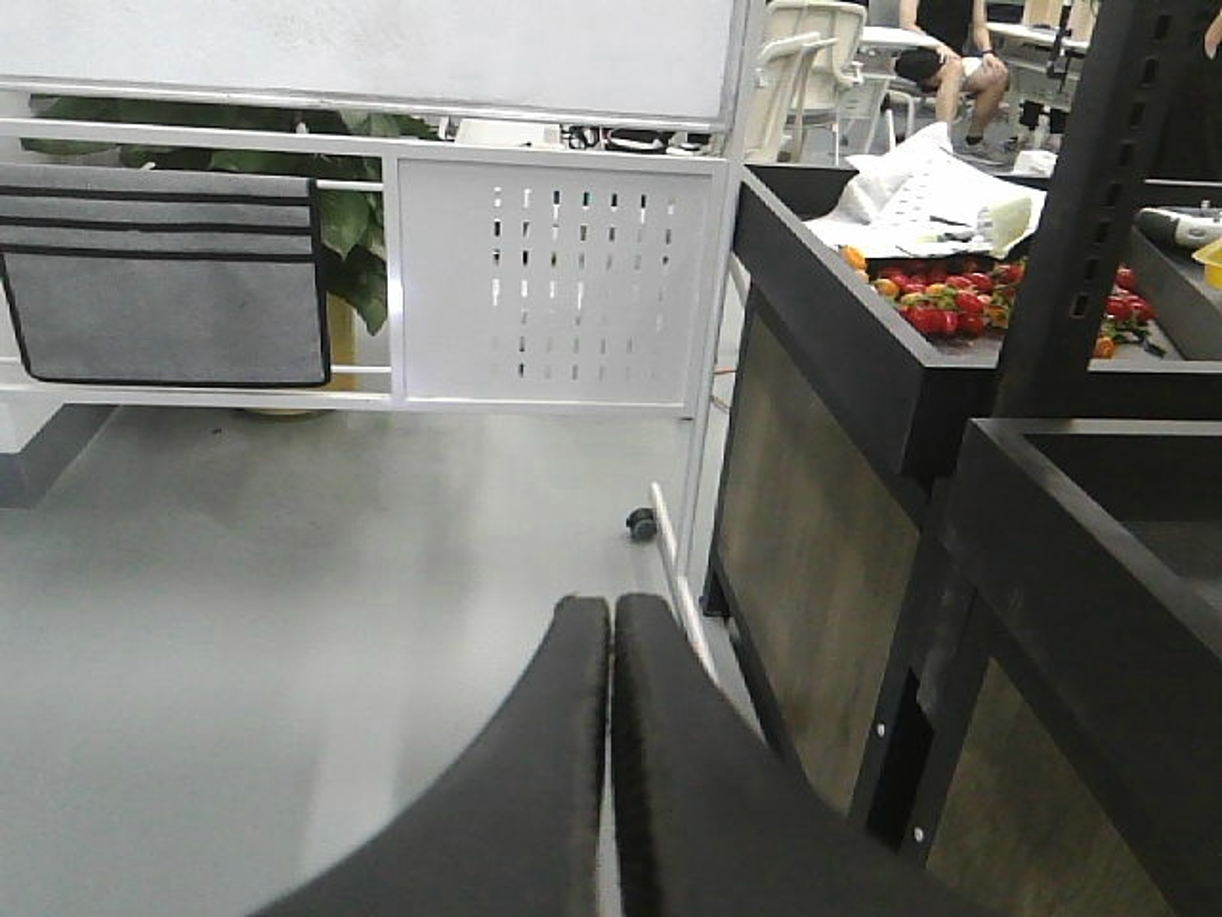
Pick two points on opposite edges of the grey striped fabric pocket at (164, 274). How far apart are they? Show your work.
Physical span ~ 28.8 cm
Endpoints: (162, 385), (167, 173)
Apparent span = sqrt((167 - 162)**2 + (385 - 173)**2) = 212 px
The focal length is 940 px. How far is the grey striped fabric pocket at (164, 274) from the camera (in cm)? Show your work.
Distance from the camera = focal length * physical span / apparent span = 940 * 28.8 / 212 = 127.7 cm
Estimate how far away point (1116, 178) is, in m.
0.59
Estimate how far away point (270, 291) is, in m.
1.25
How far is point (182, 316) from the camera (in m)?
1.25
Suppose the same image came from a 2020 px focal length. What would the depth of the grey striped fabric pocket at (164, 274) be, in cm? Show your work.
Distance from the camera = focal length * physical span / apparent span = 2020 * 28.8 / 212 = 274.4 cm
